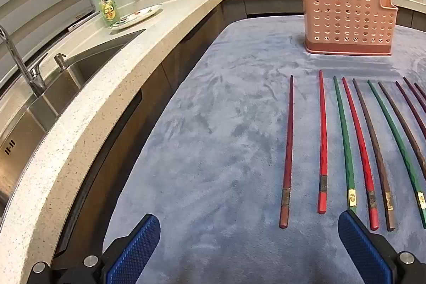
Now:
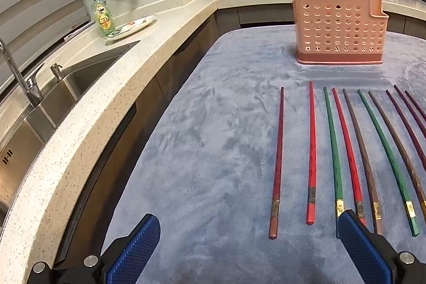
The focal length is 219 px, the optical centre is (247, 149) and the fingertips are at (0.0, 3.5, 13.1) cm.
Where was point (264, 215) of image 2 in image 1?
[274, 204]
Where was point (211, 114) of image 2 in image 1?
[218, 101]
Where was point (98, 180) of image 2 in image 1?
[101, 169]
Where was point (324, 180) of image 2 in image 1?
[335, 169]
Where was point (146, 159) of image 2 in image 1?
[151, 147]
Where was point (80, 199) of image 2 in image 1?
[83, 187]
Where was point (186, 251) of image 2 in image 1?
[192, 240]
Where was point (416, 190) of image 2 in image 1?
out of view
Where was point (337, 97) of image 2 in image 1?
[347, 86]
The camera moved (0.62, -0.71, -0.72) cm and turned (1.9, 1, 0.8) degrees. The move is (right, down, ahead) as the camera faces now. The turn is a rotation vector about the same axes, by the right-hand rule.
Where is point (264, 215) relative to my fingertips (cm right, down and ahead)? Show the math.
In image 1: (274, 204)
Lens distortion: small
With the camera's turn undone = (274, 204) rotated by (-1.9, -1, -0.8) degrees = (271, 211)
Parallax in x = 271 − 264 = 7 px, too small to triangulate
Estimated depth ≈ 21.0 cm
Right of the camera ≈ 1.7 cm
Down from the camera ≈ 6.6 cm
From the fingertips = (right, down, depth) − fingertips = (1.7, 6.6, 21.0) − (0.0, 3.5, 13.1) = (1.7, 3.1, 7.9) cm
Between the fingers? no
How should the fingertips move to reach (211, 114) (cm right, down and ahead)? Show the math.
In image 1: (218, 101)
Lens distortion: small
With the camera's turn undone = (218, 101) rotated by (-1.9, -1, -0.8) degrees = (214, 109)
Parallax in y = 109 − 114 = -5 px, too small to triangulate
Estimated depth ≈ 32.7 cm
Right of the camera = (x − centre x) × depth / focal length = (211 − 247) × 32.7 / 219 = -5.4 cm
Down from the camera = (y − centre y) × depth / focal length = (114 − 149) × 32.7 / 219 = -5.2 cm
From the fingertips = (right, down, depth) − fingertips = (-5.4, -5.2, 32.7) − (0.0, 3.5, 13.1) = (-5.4, -8.7, 19.6) cm
Between the fingers? no
